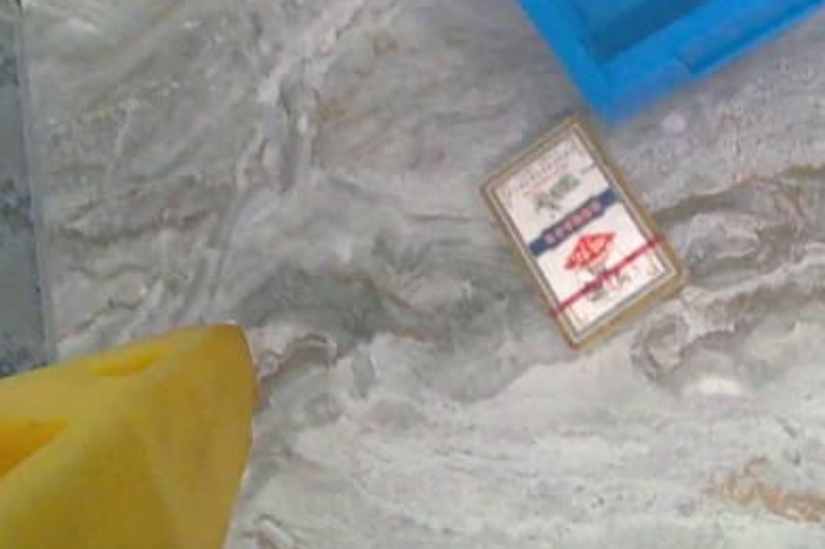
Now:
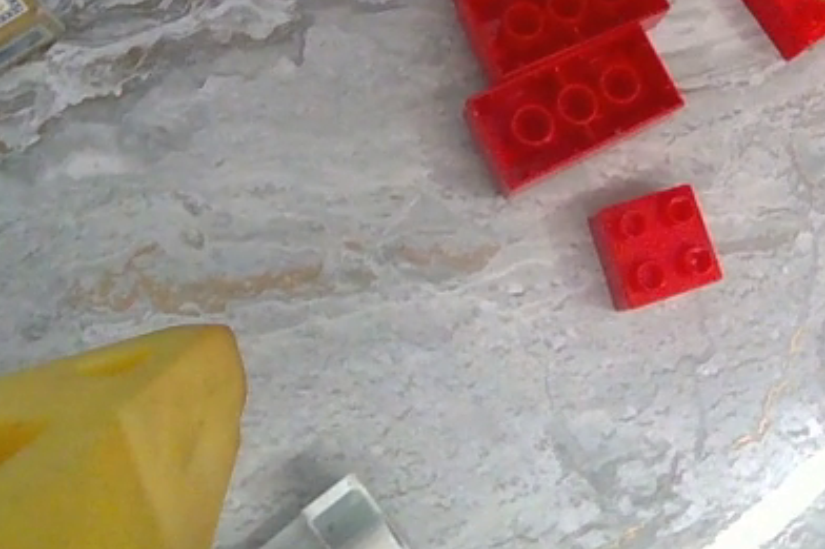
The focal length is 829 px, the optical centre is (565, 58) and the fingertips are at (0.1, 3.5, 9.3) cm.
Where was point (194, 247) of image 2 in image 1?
[793, 463]
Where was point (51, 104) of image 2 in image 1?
[686, 334]
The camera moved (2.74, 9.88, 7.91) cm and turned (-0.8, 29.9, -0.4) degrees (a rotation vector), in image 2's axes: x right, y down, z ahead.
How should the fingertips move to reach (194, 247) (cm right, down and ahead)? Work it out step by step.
In image 1: (793, 463)
Lens distortion: small
Without the rotation = (793, 463) rotated by (0.8, -29.9, 0.4) degrees = (347, 447)
Parallax in y = 447 - 247 = 200 px
Pixels from centre = 447 - 58 = 389 px
Depth = (focal length * move down - pixels from centre * move ahead) / parallax = (829 * 9.88 - 389 * 7.91) / 200 = (8190.52 - 3076.99) / 200 = 5113.53 / 200 = 25.6 cm
Right of the camera: about -11.6 cm
Down from the camera: about 5.9 cm
Offset = (right, down, depth) - fingertips = (-11.6, 5.9, 25.6) - (0.1, 3.5, 9.3) = (-11.7, 2.4, 16.3) cm
Between the fingers? no
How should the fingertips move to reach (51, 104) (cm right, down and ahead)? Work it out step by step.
In image 1: (686, 334)
Lens distortion: small
Without the rotation = (686, 334) rotated by (0.8, -29.9, 0.4) degrees = (235, 338)
Parallax in y = 338 - 104 = 234 px
Pixels from centre = 338 - 58 = 280 px
Depth = (focal length * move down - pixels from centre * move ahead) / parallax = (829 * 9.88 - 280 * 7.91) / 234 = (8190.52 - 2214.8) / 234 = 5975.72 / 234 = 25.5 cm
Right of the camera: about -16.0 cm
Down from the camera: about 1.4 cm
Offset = (right, down, depth) - fingertips = (-16.0, 1.4, 25.5) - (0.1, 3.5, 9.3) = (-16.1, -2.1, 16.2) cm
Between the fingers? no
